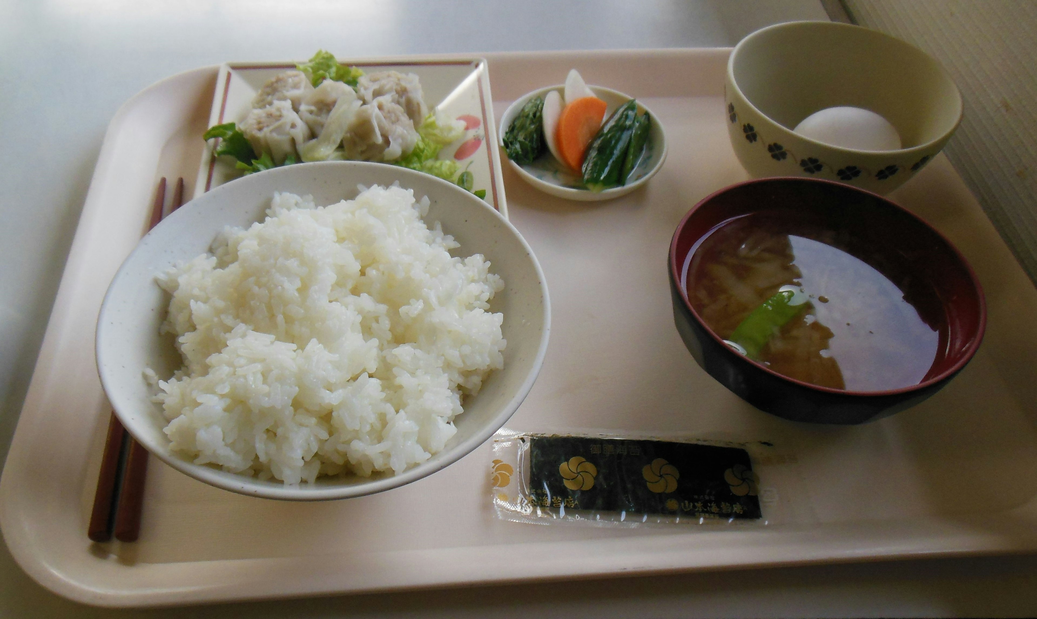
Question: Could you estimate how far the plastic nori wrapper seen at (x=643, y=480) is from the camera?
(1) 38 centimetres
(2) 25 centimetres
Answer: 2

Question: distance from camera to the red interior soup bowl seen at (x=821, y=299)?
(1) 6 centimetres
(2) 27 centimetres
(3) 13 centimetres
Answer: 2

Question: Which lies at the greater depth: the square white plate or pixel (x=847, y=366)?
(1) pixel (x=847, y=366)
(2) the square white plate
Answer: 2

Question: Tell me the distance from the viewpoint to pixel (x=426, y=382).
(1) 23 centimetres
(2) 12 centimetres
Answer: 1

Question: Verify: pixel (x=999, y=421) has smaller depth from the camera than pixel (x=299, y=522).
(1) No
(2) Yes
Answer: 1

